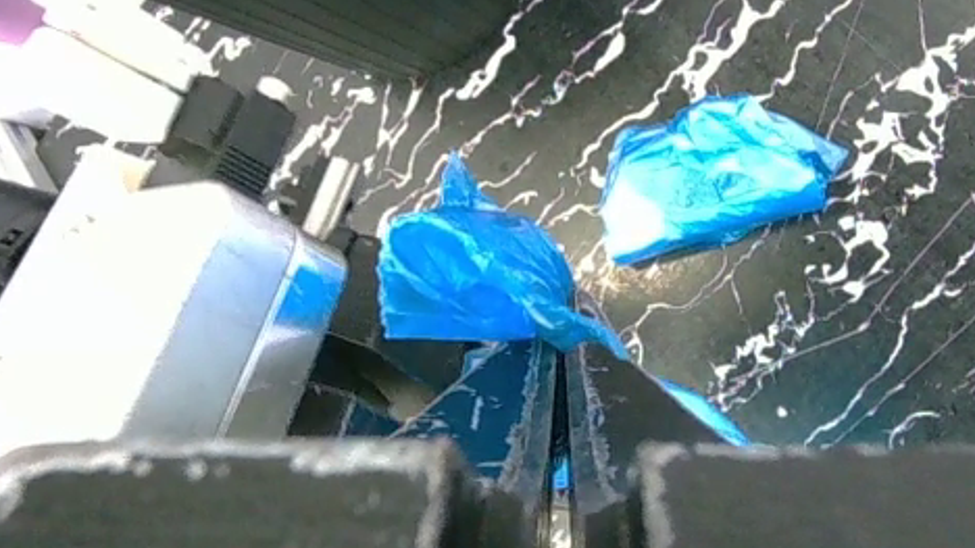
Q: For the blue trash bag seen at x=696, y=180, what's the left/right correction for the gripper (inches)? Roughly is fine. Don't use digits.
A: Three inches to the right
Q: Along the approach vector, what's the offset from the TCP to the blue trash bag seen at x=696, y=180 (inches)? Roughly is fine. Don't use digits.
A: Eight inches
